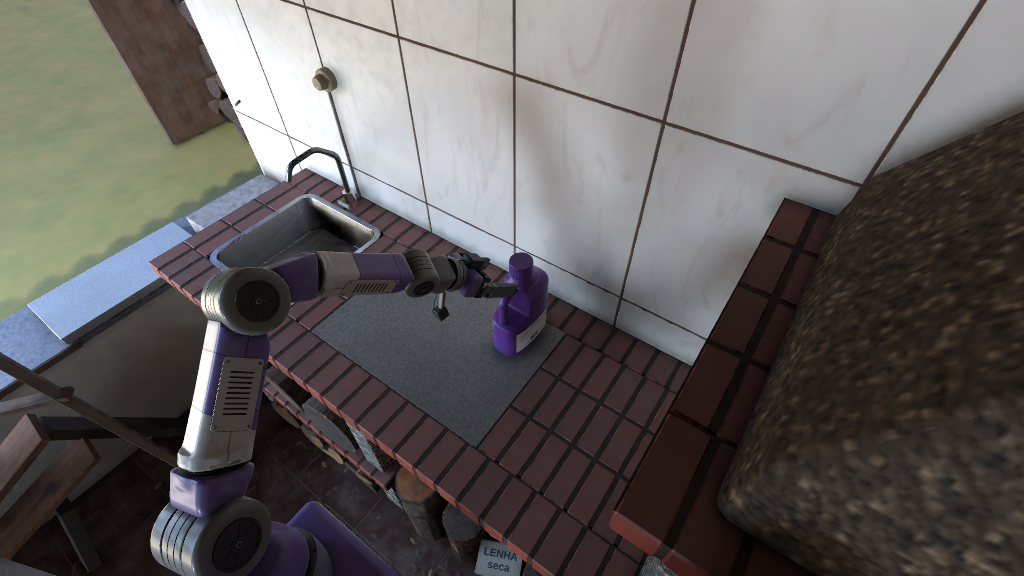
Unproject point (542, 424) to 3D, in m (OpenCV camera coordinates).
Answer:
(0.073, 0.326, 1.179)

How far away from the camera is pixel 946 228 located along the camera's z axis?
0.526 meters

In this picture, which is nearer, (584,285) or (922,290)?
(922,290)

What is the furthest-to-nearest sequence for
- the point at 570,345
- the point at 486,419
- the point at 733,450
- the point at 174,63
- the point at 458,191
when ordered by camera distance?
the point at 174,63 → the point at 458,191 → the point at 570,345 → the point at 486,419 → the point at 733,450

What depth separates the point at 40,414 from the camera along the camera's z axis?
1688 mm

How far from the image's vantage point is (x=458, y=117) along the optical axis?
122.4 centimetres

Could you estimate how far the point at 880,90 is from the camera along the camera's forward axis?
69.2 cm

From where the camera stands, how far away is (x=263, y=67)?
161.6 cm

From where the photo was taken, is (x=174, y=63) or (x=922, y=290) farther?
(x=174, y=63)

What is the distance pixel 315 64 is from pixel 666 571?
151.0 cm

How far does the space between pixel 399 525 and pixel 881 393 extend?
1.806m

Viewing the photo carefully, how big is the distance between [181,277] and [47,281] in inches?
77.44

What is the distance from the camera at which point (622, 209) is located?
109.9 centimetres

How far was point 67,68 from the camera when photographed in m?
4.442

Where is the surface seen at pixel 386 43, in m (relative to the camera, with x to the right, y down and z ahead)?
(-0.308, -0.599, 1.211)

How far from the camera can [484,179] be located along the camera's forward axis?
4.306 feet

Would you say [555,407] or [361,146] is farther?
[361,146]

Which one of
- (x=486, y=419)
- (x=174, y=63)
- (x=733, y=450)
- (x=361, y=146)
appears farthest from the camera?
(x=174, y=63)

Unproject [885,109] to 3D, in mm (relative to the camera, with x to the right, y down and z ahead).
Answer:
(531, -254, 702)

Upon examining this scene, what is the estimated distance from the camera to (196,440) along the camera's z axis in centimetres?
64.4

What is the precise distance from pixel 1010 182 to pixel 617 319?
89.4 centimetres

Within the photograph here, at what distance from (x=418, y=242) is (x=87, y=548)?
1557 millimetres

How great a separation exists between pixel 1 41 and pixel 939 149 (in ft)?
24.002
